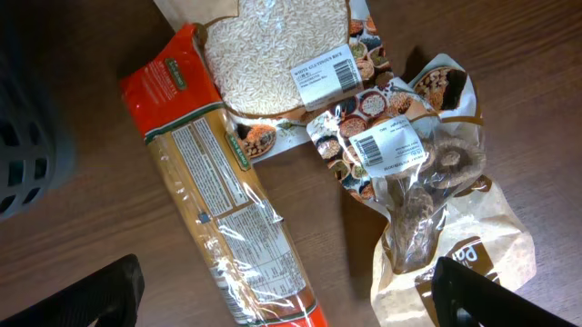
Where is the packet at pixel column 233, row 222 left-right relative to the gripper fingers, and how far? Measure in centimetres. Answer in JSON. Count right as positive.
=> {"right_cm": -4.5}
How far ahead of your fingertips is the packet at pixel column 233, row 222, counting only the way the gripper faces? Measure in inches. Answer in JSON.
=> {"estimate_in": 4.8}
